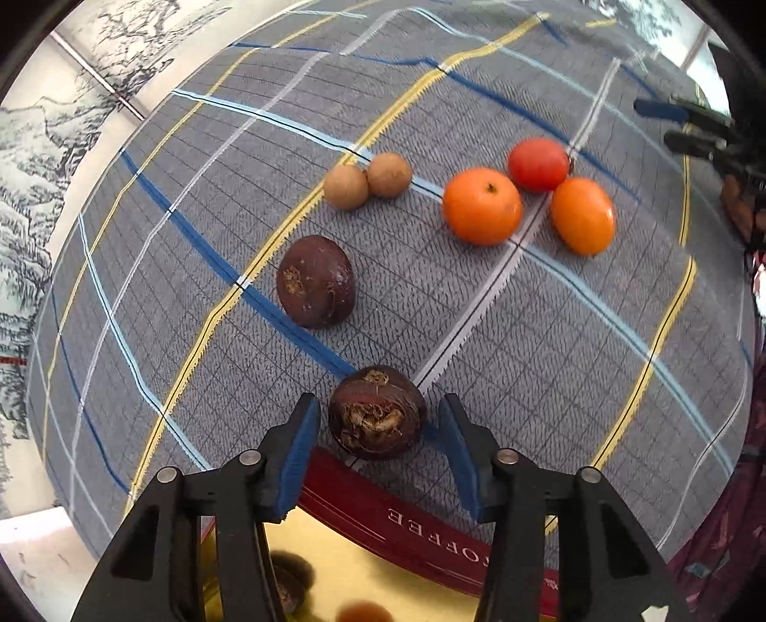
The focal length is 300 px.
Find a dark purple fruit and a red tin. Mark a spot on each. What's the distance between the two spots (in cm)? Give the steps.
Dark purple fruit: pixel (377, 414), depth ≈ 10.8 cm
Red tin: pixel (431, 531), depth ≈ 10.7 cm
Difference across the image ≈ 6.2 cm
Depth difference = 10.8 - 10.7 = 0.1 cm
Straight-line distance = sqrt(difference across the image^2 + depth difference^2) = sqrt(6.2^2 + 0.1^2) = 6.2 cm
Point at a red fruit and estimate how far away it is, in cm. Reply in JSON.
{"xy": [538, 163], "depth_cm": 11.8}
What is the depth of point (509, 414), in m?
0.128
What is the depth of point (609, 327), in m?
0.126
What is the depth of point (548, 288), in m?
0.134
